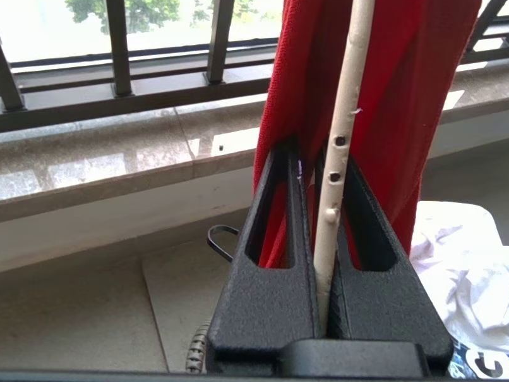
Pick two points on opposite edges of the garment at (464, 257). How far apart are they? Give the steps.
True size ≈ 17.0 cm
Edge pixels: (457, 203), (478, 349)
Apparent size = √((478 - 457)² + (349 - 203)²) = 148 px
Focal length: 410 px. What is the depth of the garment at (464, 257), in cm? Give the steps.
Distance = focal length × true size / apparent size = 410 × 17.0 / 148 = 47.1 cm
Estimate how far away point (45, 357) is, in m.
0.650
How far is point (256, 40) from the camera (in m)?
0.698
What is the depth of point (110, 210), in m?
0.600
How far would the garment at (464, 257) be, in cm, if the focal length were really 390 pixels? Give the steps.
Distance = focal length × true size / apparent size = 390 × 17.0 / 148 = 44.8 cm
